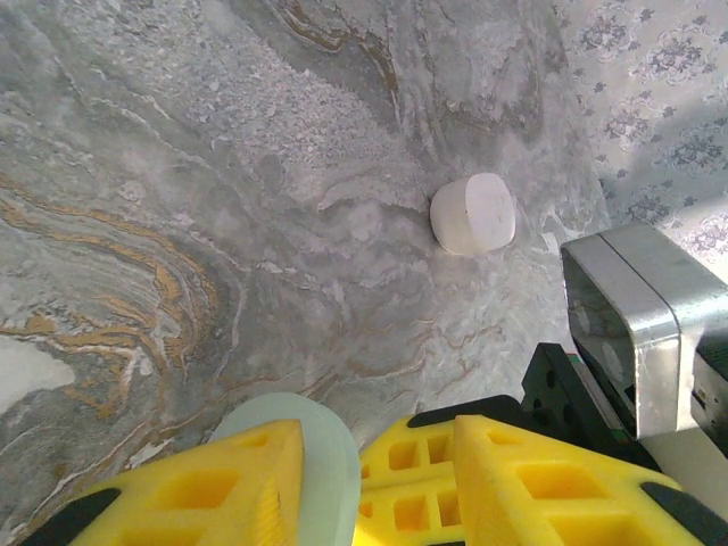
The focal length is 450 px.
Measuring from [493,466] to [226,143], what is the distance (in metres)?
0.126

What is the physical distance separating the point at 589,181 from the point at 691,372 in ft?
1.511

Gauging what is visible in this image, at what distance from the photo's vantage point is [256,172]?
154 mm

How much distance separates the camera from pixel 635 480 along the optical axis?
63mm

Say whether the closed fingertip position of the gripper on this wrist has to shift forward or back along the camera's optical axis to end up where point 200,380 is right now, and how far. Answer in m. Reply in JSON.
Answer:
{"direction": "forward", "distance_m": 0.035}

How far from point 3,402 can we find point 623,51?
0.664 metres

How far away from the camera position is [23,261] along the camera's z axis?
0.101 meters

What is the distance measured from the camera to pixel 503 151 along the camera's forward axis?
1.061 feet

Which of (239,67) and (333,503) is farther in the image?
(239,67)

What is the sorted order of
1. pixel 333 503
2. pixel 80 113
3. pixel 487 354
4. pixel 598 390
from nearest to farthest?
pixel 333 503 → pixel 80 113 → pixel 598 390 → pixel 487 354

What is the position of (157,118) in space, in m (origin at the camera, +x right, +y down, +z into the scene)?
(-0.062, -0.045, 0.130)

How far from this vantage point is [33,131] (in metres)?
0.106

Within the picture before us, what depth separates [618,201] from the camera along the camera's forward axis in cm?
60.0

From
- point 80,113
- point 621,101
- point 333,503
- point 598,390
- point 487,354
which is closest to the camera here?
point 333,503

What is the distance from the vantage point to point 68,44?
114mm

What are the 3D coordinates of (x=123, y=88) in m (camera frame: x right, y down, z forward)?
(-0.069, -0.052, 0.124)

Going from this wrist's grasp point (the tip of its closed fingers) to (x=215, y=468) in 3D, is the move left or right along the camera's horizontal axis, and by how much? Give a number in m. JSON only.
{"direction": "left", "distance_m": 0.026}

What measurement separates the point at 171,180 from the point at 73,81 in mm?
33

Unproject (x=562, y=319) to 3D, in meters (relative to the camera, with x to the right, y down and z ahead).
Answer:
(0.158, 0.037, 0.364)

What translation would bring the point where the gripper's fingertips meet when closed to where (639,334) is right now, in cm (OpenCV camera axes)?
(5.7, -2.2, 0.3)

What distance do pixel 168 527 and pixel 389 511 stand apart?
86 mm

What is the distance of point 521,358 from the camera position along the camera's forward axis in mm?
294

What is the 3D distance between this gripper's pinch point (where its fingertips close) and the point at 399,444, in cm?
6.0

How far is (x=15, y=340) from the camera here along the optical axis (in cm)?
9.7

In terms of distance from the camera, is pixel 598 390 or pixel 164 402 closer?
pixel 164 402

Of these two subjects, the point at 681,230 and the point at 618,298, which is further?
the point at 681,230

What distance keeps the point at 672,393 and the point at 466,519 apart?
0.056 m
